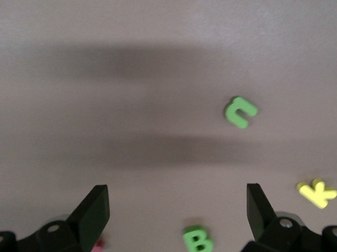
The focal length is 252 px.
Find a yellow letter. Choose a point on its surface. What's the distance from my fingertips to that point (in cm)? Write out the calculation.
Where the fingertips would meet: at (178, 189), depth: about 16.4 cm
Yellow letter: at (318, 193), depth: about 24.0 cm
Forward = object depth - fingertip depth = 24.0 - 16.4 = 7.6 cm
Right of the fingertips: about 13.1 cm
Down from the fingertips: about 3.3 cm
Distance = sqrt(forward^2 + right^2 + down^2) = sqrt(7.6^2 + 13.1^2 + 3.3^2) = 15.5 cm
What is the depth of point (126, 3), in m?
0.21
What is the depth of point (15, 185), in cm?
24.7
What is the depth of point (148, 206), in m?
0.25
